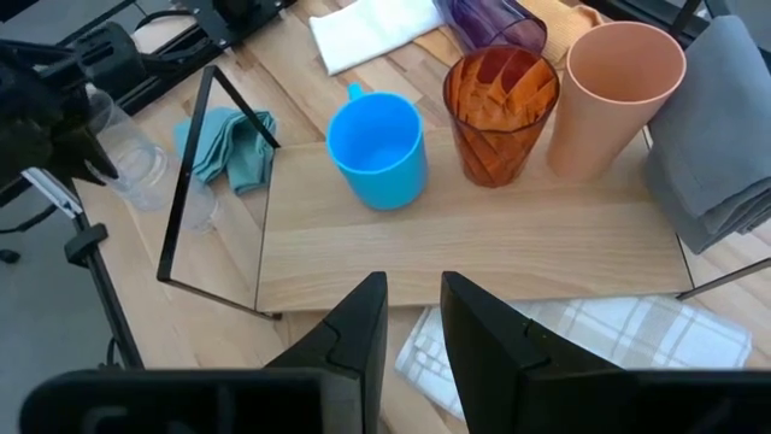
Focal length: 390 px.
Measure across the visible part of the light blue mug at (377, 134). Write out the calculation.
Physical size ≈ 11.2 cm
Edges: (377, 92), (377, 209)
Size in the image = 209 - 92 = 117 px
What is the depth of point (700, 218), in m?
0.28
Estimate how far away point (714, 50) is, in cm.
26.5
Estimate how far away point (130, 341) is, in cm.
46.6
